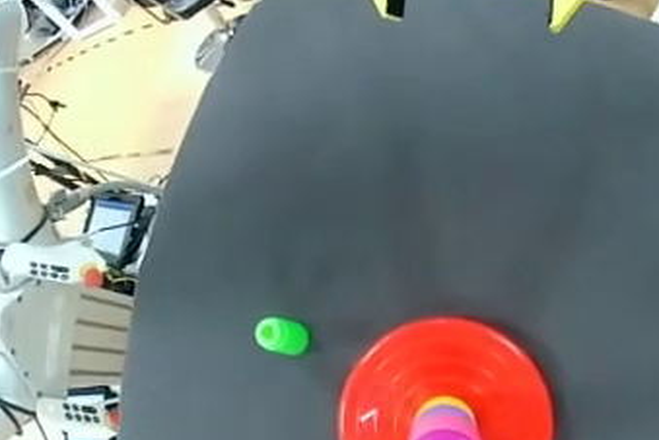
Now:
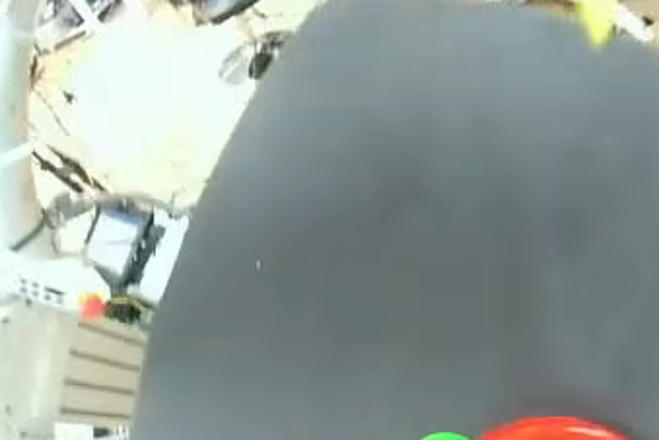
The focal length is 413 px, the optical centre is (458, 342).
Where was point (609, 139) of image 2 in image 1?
[498, 82]
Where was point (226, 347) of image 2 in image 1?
[195, 290]
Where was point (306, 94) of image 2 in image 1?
[247, 84]
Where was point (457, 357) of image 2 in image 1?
[362, 274]
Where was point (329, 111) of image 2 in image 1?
[265, 96]
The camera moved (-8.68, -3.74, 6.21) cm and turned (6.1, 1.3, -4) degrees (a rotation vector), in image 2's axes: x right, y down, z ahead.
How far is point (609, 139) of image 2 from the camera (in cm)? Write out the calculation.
Same point in image 1: (498, 82)
Lens distortion: too large to triangulate
Depth ≈ 32.1 cm
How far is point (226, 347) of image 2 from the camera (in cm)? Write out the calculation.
Same point in image 1: (195, 290)
Lens distortion: too large to triangulate
Depth ≈ 28.3 cm
